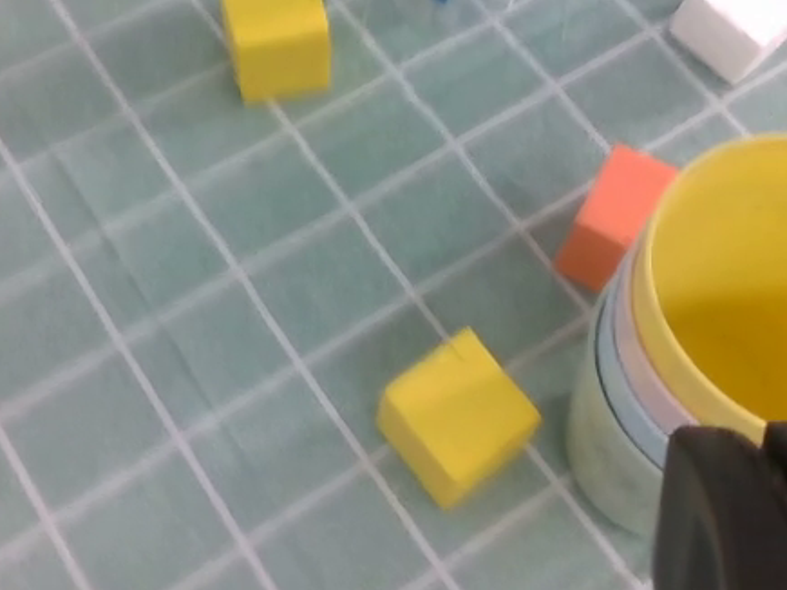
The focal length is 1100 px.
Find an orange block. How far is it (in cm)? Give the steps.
Pixel: (630, 181)
Edges: (575, 281), (647, 156)
Size in pixels = √((647 - 575)² + (281 - 156)²) = 144 px
True size ≈ 5.4 cm
Distance from the camera = focal length × true size / size in pixels = 1100 × 5.4 / 144 = 41.2 cm
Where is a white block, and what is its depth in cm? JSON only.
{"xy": [739, 13], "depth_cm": 44.7}
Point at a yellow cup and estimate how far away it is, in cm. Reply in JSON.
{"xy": [771, 261], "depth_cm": 30.9}
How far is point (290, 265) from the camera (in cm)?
42.1
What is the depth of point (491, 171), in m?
0.443
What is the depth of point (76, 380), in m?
0.397
